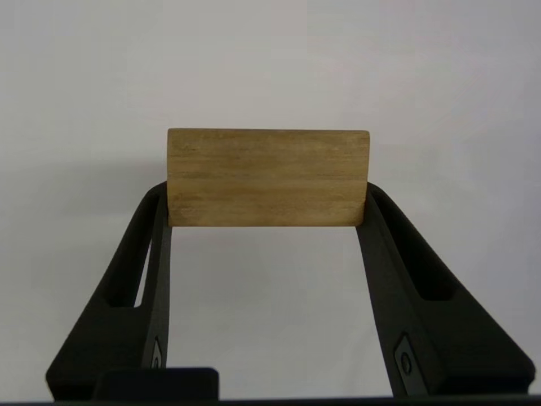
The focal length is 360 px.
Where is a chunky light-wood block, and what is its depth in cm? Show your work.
Pixel: (251, 176)
Edge pixels: (167, 177), (367, 177)
Size in pixels = 367 - 167 = 200 px
Real size ~ 6.3 cm
Distance = focal length * real size / size in pixels = 360 * 6.3 / 200 = 11.3 cm
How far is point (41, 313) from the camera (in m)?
0.252
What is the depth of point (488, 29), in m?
0.223
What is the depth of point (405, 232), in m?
0.104
